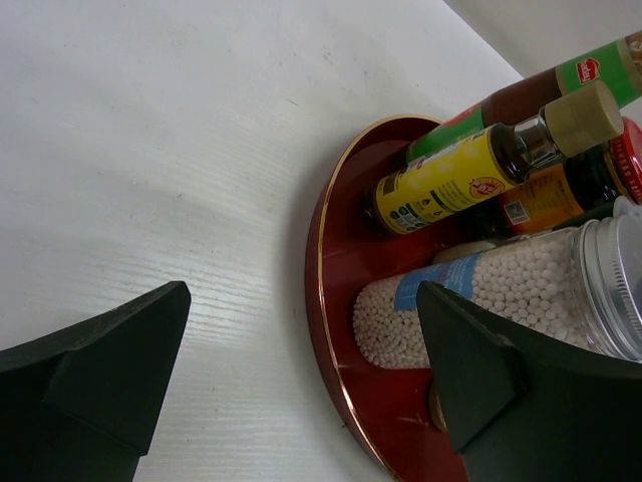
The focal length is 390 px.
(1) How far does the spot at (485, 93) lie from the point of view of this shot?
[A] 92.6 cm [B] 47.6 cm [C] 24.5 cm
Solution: B
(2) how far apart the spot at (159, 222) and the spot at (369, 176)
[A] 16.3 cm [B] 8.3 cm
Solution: A
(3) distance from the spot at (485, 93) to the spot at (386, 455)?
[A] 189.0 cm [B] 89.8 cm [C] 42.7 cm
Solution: C
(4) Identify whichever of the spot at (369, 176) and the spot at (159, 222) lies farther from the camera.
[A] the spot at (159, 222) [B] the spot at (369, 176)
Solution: B
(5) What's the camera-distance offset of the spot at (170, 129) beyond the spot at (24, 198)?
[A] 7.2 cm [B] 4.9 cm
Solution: B
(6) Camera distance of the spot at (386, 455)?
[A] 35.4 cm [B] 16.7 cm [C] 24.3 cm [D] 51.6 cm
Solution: C
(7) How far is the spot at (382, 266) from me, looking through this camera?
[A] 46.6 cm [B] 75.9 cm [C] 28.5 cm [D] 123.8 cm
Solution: C
